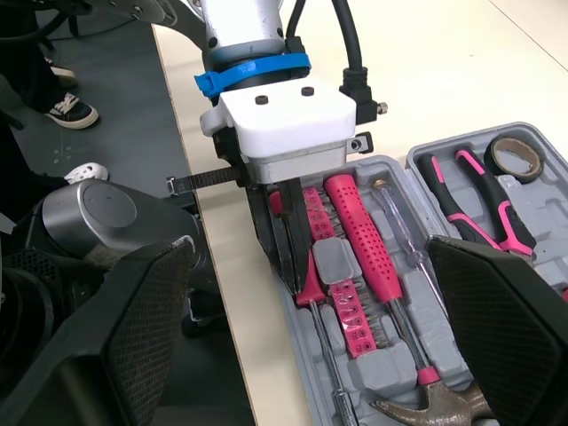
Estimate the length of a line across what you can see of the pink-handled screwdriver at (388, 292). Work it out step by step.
Real span ≈ 15.2 cm
Opposite edges: (336, 176), (429, 383)
Apparent span = √((429 − 336)² + (383 − 176)²) = 227 px
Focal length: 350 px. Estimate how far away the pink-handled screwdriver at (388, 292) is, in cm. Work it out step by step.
Depth = focal length × real span / apparent span = 350 × 15.2 / 227 = 23.4 cm
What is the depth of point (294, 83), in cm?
15.7
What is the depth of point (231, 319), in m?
0.239
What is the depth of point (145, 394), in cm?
7.0
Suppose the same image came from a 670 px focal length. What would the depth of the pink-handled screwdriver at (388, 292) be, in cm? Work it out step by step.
Depth = focal length × real span / apparent span = 670 × 15.2 / 227 = 44.9 cm
